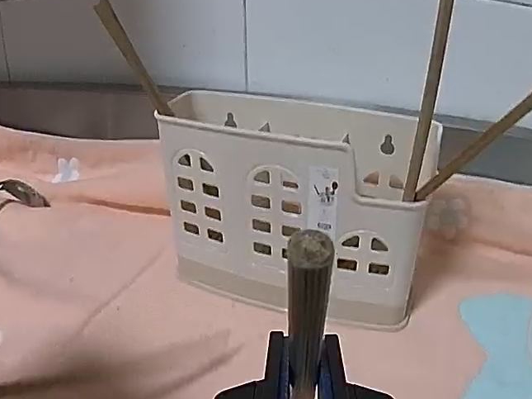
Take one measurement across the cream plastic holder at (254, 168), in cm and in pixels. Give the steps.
Actual size ≈ 15.7 cm
Edges: (273, 307), (299, 101)
Size in pixels = √((299 - 273)² + (307 - 101)²) = 208 px
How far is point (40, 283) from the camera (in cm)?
40.1
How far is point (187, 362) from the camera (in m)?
0.340
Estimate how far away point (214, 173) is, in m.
0.348
